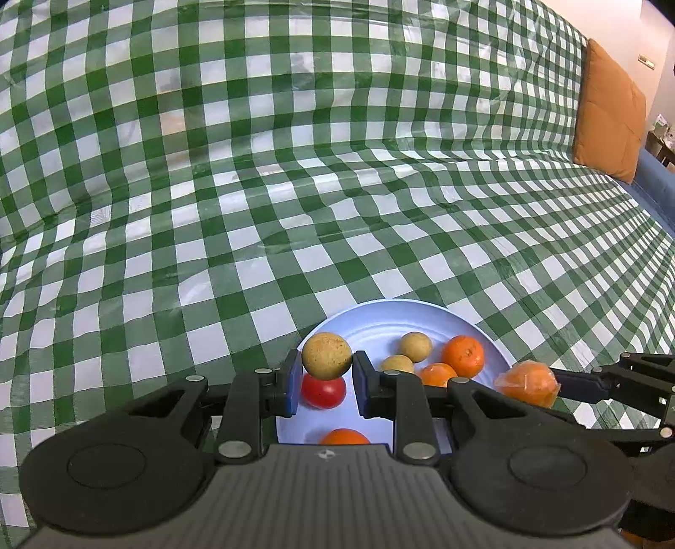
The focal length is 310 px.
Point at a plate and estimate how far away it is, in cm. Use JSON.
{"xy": [373, 327], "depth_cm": 26.6}
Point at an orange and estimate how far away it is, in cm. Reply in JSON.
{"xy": [463, 353], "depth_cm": 23.2}
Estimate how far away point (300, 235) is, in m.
0.34
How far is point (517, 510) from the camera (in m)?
0.04
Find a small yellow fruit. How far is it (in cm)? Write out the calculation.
Position in the image: (416, 346)
Edge pixels: (402, 337), (429, 355)
Size in the image = √((429 - 402)² + (355 - 337)²) = 32 px
Physical size ≈ 2.7 cm
Distance = focal length · physical size / size in the image = 310 · 2.7 / 32 = 26.2 cm
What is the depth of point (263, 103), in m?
0.37
